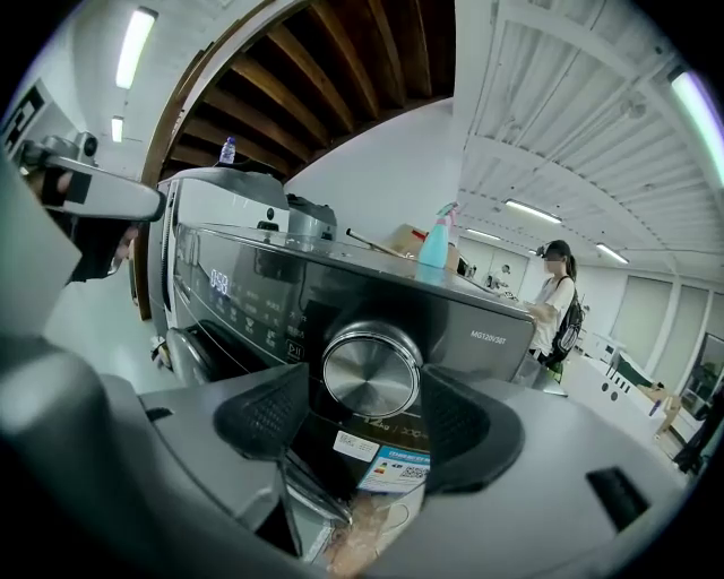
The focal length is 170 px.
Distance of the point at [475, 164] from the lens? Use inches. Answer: The point at [475, 164] sits about 83.4 in away.
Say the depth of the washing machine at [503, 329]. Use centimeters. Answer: Maybe 9.1 cm.
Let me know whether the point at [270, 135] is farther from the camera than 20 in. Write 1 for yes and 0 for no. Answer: 1
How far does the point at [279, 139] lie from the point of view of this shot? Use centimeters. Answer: The camera is 116.5 cm from the point at [279, 139].
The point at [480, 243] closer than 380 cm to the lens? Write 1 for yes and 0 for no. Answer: 0
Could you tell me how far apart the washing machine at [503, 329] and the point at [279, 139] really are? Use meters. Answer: approx 1.897 m
